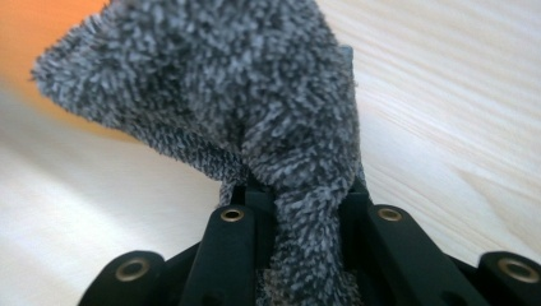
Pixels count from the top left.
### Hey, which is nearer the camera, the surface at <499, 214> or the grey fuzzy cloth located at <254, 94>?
the grey fuzzy cloth located at <254, 94>

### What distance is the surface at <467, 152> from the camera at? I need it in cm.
15.0 centimeters

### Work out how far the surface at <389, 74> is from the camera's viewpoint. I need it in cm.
16.4 centimeters

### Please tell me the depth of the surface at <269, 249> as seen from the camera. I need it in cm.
7.8 centimeters

